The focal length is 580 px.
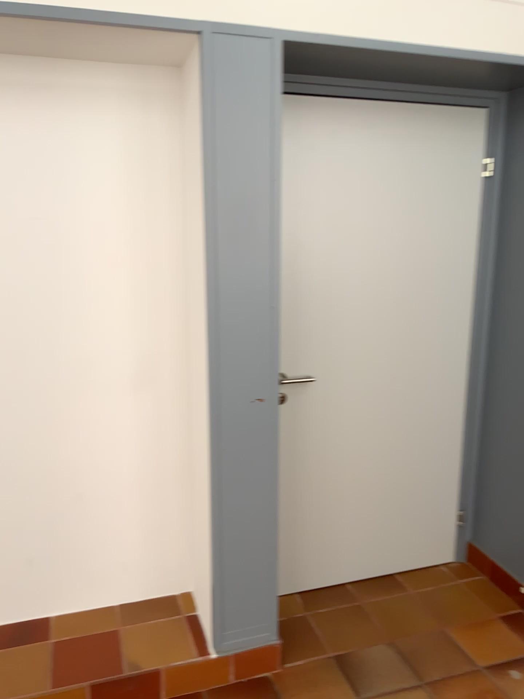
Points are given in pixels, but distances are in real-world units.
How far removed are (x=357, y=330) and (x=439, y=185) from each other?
70cm

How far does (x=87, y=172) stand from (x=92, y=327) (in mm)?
550

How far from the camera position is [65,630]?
85.2 inches

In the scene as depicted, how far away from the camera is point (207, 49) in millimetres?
1666

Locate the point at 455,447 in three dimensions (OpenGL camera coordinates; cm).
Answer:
(93, -51, -276)

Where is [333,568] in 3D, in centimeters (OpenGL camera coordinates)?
(33, -104, -266)

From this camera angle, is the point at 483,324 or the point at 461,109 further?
the point at 483,324

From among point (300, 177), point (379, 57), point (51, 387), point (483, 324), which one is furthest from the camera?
point (483, 324)

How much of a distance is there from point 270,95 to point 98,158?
64 centimetres

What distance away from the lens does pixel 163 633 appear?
2.17 metres

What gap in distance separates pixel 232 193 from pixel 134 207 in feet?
1.55

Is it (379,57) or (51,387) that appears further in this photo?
(51,387)

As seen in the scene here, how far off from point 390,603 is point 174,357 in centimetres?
143

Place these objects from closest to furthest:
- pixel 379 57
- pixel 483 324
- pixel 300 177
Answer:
pixel 379 57 < pixel 300 177 < pixel 483 324

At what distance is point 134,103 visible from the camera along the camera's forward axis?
2023mm

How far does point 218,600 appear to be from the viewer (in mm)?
2041

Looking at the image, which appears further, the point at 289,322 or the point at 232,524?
the point at 289,322

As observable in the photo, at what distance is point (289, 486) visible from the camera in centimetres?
252

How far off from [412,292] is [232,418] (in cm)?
106

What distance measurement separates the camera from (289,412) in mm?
2445

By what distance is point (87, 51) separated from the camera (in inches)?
71.7

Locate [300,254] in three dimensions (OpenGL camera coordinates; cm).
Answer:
(16, 35, -233)

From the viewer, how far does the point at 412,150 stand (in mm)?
2385
